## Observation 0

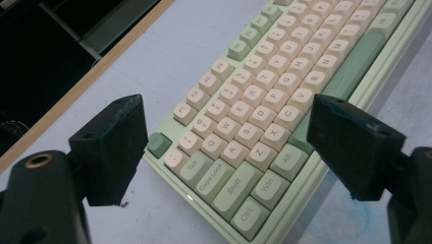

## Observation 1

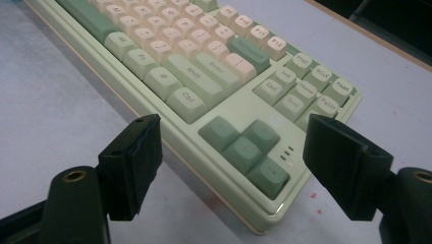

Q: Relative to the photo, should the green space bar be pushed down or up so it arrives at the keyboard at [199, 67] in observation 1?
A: Down.
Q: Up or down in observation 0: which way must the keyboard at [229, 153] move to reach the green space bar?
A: Up.
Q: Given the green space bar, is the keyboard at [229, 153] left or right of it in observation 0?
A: Left.
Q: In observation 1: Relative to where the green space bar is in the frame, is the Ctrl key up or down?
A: Down.
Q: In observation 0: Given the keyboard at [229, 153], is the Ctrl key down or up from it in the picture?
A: Down.
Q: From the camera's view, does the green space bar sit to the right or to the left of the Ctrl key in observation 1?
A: Left.
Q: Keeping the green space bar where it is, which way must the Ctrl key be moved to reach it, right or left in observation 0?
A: Right.
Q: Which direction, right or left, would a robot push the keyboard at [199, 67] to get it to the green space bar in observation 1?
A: Left.
